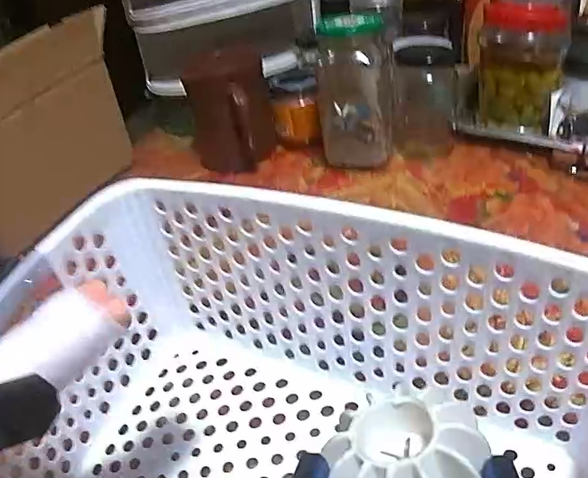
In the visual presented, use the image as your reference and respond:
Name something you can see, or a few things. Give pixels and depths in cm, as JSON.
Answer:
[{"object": "open cardboard box", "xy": [23, 123], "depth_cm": 45.2}, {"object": "red lid", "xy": [526, 17], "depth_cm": 41.5}, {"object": "white ribbed ball", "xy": [407, 471], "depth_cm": 10.8}, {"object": "brown lidded container", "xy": [229, 107], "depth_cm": 47.9}]

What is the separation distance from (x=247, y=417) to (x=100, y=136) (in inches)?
15.76

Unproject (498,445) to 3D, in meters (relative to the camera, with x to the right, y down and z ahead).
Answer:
(0.103, 0.105, 0.222)

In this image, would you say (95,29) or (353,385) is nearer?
(353,385)

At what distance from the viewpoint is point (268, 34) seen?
1.792ft

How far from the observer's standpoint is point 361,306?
0.787ft

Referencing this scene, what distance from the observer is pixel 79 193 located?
53.5cm

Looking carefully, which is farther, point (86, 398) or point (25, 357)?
point (86, 398)

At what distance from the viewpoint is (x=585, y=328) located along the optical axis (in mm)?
173

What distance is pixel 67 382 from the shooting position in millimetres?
141

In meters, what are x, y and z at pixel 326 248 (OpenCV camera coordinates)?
(0.015, 0.005, 0.231)

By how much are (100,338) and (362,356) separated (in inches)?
6.03

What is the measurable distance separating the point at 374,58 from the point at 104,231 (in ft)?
0.896

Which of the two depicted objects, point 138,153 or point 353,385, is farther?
point 138,153

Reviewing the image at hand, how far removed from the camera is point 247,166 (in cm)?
51.5

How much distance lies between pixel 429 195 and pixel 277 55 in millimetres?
254

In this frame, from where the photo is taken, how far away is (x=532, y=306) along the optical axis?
0.185 m

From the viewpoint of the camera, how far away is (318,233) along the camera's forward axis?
228 millimetres
